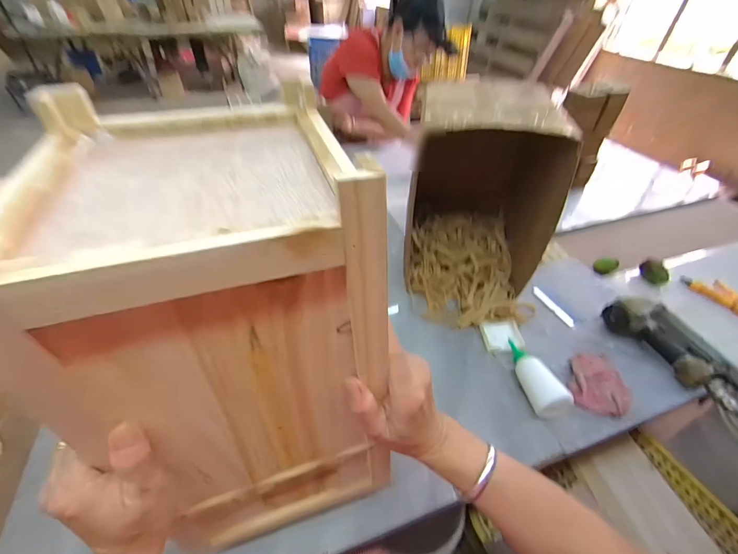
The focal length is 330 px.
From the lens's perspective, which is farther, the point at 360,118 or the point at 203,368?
the point at 360,118

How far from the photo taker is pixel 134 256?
15.8 cm

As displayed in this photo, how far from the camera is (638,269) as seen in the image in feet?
2.746

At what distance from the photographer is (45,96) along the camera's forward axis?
251 mm

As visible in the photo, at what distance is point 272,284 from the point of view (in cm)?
20.3

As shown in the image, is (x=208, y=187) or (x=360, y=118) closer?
(x=208, y=187)

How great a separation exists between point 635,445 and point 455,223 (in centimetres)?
76.9

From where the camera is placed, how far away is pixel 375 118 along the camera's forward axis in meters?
1.225

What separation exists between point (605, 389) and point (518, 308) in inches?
8.32

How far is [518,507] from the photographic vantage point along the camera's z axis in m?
0.307

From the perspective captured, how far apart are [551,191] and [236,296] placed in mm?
607

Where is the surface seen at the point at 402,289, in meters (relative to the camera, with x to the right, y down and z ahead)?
(0.078, 0.028, 0.771)

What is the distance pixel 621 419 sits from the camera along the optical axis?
57.3 cm

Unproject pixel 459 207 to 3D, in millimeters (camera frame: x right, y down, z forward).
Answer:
(225, -173, 835)

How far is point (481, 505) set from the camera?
31.9 cm

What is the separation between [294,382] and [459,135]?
647mm

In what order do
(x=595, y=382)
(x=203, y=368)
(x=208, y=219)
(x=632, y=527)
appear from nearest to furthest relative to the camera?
(x=208, y=219) → (x=203, y=368) → (x=595, y=382) → (x=632, y=527)

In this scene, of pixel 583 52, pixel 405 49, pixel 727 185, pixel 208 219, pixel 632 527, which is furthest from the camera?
pixel 583 52

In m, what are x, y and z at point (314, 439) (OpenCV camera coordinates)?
(-0.056, 0.167, 0.342)

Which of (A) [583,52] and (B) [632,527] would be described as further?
(A) [583,52]

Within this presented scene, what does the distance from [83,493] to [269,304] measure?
18.8 cm

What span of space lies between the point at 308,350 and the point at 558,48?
112.06 inches

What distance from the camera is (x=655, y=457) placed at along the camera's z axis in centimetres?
90.2
